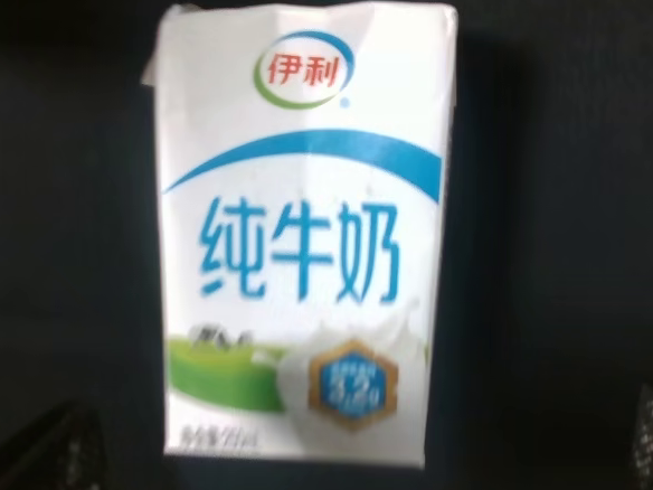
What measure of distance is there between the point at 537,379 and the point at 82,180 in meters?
0.143

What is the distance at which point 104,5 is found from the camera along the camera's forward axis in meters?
0.185

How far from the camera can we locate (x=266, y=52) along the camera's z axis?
0.145 meters

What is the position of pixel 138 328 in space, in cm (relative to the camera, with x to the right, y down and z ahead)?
(-5.6, 2.5, 20.3)

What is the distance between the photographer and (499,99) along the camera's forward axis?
18.1cm

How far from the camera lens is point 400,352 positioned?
6.22 inches

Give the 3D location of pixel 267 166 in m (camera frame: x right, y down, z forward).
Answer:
(-0.013, -0.018, 0.150)

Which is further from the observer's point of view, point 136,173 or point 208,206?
point 136,173

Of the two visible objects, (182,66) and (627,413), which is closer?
(182,66)

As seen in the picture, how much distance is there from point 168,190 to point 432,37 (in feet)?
0.217

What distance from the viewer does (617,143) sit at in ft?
0.594

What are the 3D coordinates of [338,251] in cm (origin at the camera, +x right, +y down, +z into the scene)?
(0.3, 0.1, 15.3)

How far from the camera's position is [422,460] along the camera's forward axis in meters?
0.165

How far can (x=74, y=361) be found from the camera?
207 millimetres

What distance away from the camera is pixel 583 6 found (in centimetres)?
17.5

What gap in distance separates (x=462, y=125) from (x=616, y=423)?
0.320 feet

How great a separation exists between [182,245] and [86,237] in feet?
0.190

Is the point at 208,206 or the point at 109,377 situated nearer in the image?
the point at 208,206

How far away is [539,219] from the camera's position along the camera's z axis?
0.187 meters

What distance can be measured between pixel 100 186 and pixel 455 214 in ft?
0.333

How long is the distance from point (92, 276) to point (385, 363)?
0.312ft
